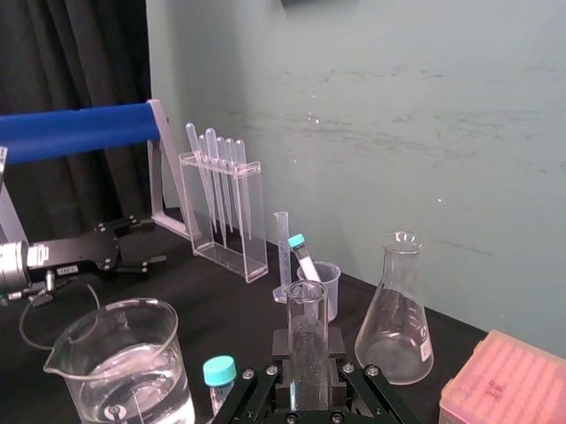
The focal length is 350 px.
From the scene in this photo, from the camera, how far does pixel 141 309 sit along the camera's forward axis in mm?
321

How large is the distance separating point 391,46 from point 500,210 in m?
0.378

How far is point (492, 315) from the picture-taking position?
697 millimetres

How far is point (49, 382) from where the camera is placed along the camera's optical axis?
394mm

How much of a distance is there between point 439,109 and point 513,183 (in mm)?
187

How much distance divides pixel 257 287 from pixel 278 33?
0.669 meters

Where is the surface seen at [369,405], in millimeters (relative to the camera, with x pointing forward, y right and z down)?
(129, 31, 70)

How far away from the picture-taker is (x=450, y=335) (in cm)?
43.0

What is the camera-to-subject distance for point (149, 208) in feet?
3.338

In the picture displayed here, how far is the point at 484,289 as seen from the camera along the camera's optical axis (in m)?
0.693

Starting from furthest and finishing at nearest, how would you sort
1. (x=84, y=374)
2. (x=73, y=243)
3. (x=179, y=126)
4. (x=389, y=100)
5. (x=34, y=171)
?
(x=179, y=126) → (x=34, y=171) → (x=389, y=100) → (x=73, y=243) → (x=84, y=374)

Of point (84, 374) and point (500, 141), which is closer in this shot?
point (84, 374)

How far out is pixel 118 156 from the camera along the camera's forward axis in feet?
3.090

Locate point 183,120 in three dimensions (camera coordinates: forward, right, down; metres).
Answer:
(1.354, -0.401, -0.379)

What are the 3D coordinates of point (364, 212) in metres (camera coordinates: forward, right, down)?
(0.852, 0.192, -0.013)

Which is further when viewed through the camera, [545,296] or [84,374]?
[545,296]

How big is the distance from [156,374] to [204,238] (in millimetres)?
413

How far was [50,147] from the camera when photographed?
21.51 inches

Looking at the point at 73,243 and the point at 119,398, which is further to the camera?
the point at 73,243

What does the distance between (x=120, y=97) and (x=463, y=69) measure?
808 mm

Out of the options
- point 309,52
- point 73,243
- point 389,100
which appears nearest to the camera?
point 73,243

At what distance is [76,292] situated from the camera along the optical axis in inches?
22.21
